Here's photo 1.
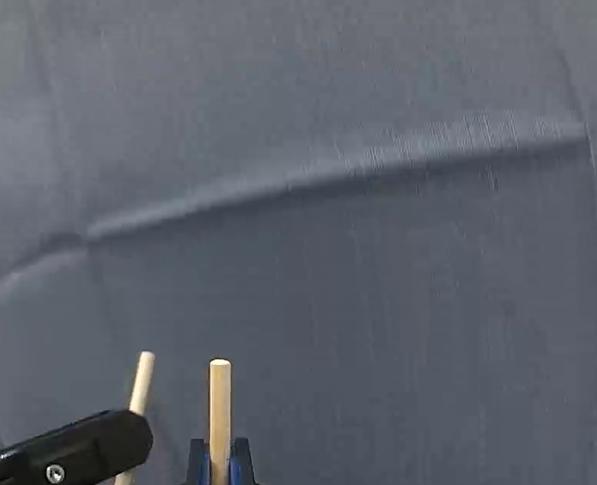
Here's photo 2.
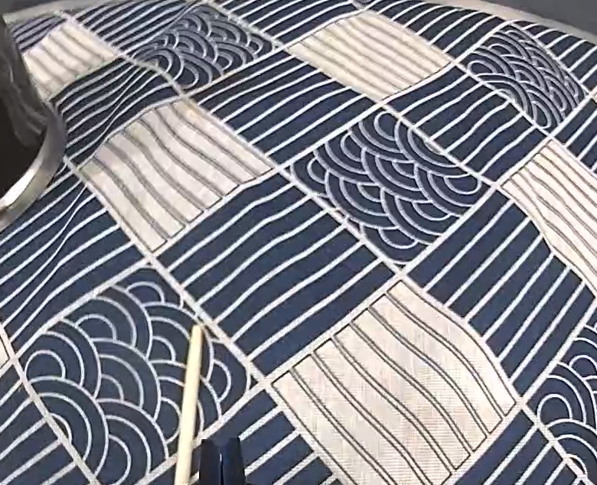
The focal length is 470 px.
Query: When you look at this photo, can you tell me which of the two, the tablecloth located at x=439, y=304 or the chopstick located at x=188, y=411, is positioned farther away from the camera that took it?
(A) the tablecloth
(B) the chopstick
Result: A
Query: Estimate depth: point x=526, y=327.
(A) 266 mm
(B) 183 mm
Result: B
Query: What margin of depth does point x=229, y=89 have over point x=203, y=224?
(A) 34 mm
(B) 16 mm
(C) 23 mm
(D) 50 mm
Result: D
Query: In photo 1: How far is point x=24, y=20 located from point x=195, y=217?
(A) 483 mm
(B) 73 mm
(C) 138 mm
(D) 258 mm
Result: C
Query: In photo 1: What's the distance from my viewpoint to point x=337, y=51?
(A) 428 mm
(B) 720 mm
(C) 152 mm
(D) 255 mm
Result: C
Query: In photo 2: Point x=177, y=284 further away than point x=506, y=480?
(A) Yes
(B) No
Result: A
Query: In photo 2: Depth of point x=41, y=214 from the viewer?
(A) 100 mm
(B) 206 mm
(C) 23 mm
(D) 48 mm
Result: B
